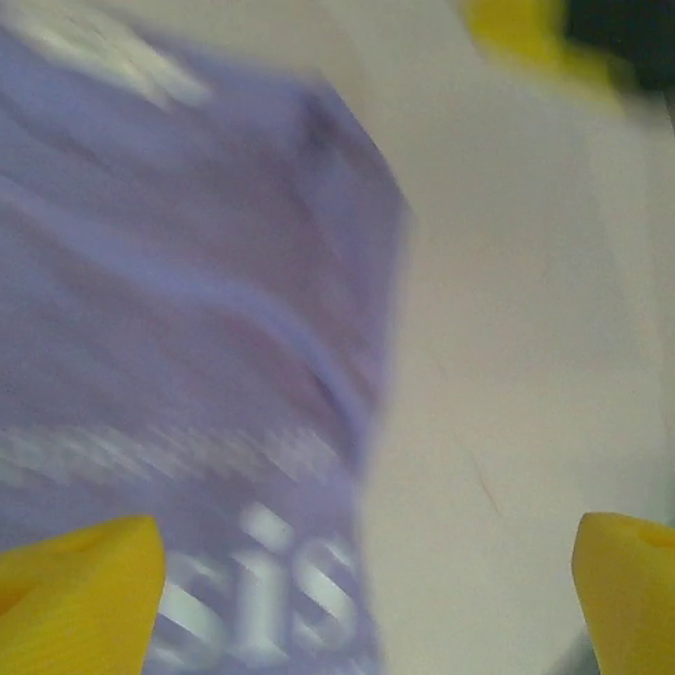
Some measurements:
Q: In this camera frame, is the small white tag at <75, 35> above or below where the gripper is pointing, i.e. should it move up or down?
A: Should be up.
Q: Fingertips: closer than 7 cm to the lavender cloth at <151, 284>? Yes or no?
A: no
Q: If the gripper were to line up with the small white tag at <75, 35>, would it shift left or right?
A: Left, I think.
Q: how far do I still have to push forward to be even with the small white tag at <75, 35>
A: Close to 16.0 cm.
